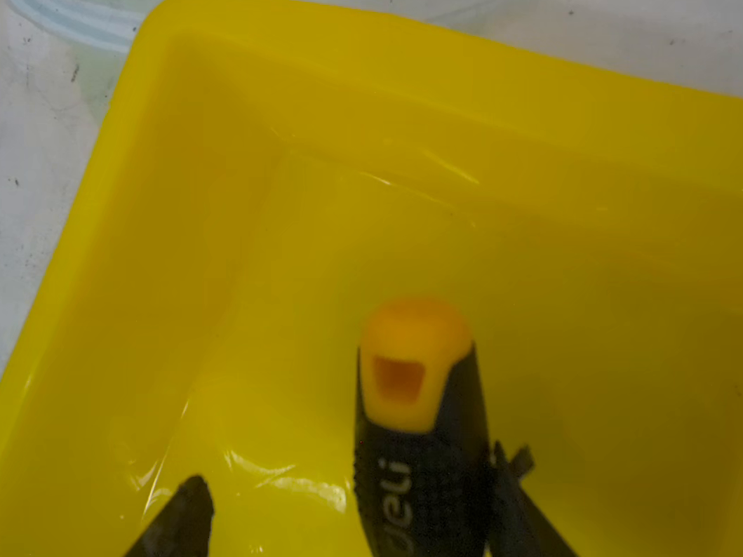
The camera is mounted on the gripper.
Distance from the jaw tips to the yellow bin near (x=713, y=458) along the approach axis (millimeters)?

about 26 millimeters

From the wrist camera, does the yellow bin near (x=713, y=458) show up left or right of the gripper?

right

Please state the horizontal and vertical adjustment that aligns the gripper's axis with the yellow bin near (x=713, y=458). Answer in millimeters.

right by 101 millimeters, down by 23 millimeters

